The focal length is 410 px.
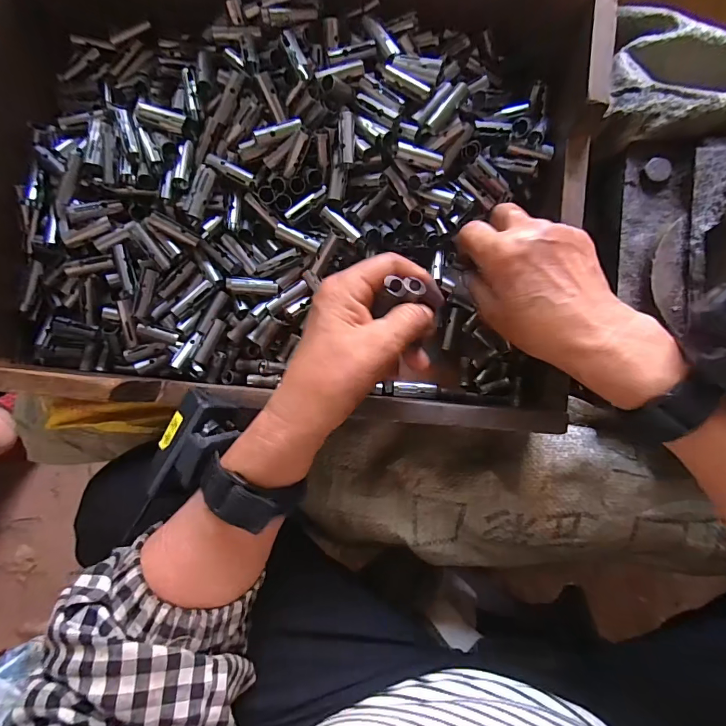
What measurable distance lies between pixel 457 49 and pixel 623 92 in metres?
0.133

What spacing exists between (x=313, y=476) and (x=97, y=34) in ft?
1.405

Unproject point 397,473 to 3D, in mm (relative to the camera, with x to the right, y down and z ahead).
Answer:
(29, 95, 354)

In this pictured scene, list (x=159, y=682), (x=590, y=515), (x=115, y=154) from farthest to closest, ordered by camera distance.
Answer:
(x=590, y=515)
(x=115, y=154)
(x=159, y=682)

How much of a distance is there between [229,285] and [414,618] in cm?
38.8

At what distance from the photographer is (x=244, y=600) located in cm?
26.8

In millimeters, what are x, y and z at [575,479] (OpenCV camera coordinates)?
(175, 96, 340)

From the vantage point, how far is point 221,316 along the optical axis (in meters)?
0.331

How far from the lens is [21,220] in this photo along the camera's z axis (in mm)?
330

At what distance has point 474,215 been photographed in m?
0.348

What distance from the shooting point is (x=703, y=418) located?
0.736 feet

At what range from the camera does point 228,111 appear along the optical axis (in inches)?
12.27

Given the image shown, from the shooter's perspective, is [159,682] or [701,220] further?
[701,220]

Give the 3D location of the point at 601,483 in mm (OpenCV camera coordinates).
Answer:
(194, 98, 335)

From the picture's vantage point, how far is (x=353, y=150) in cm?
30.3

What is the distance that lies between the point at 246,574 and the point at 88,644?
86 millimetres

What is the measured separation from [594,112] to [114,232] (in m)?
0.362

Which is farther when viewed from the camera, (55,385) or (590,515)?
(590,515)

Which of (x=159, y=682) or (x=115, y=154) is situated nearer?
(x=159, y=682)

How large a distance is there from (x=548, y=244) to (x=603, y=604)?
80.4 centimetres

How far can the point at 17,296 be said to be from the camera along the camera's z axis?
335 millimetres

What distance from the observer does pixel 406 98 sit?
11.95 inches

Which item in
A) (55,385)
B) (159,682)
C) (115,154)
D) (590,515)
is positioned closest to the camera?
(159,682)
